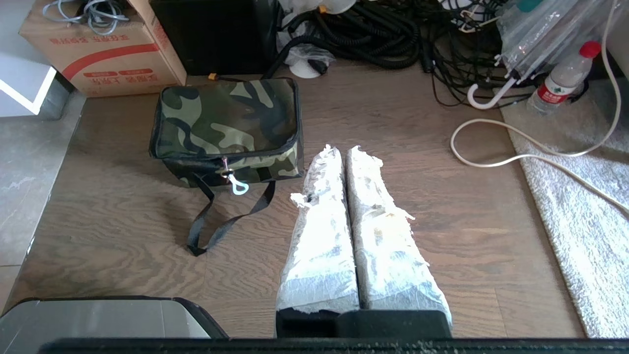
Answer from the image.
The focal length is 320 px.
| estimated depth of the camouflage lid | 67.7 centimetres |
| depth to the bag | 66.3 centimetres |
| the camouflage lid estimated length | 30.7 centimetres |
